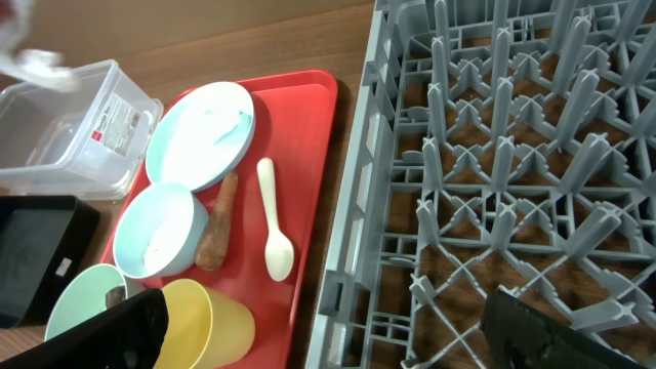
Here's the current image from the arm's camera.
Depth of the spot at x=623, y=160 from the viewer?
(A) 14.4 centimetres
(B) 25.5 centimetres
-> (B) 25.5 centimetres
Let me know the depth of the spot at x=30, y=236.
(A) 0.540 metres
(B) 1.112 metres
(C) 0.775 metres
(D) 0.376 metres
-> (A) 0.540 metres
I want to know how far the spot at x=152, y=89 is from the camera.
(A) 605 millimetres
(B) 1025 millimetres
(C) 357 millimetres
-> (A) 605 millimetres
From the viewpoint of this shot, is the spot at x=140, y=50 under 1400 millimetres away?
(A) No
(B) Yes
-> (B) Yes
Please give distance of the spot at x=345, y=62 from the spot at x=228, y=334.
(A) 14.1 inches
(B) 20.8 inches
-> (A) 14.1 inches
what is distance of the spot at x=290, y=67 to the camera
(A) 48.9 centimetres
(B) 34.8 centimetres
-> (A) 48.9 centimetres
